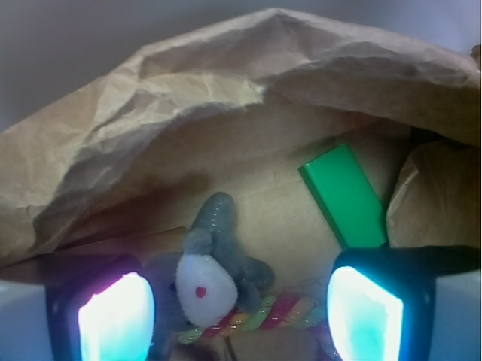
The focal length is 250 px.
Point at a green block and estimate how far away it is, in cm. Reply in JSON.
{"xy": [335, 180], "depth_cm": 13.7}
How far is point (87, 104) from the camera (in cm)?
5.8
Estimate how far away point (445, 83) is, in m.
0.064
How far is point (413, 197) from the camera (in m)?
0.140
